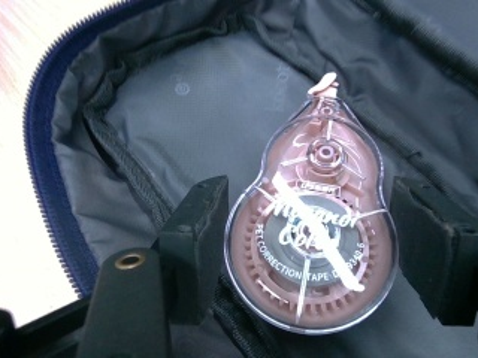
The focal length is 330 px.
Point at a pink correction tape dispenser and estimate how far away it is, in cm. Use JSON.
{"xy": [311, 243], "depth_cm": 8.0}
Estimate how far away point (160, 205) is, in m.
0.130
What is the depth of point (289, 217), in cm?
8.4
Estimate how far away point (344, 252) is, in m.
0.080
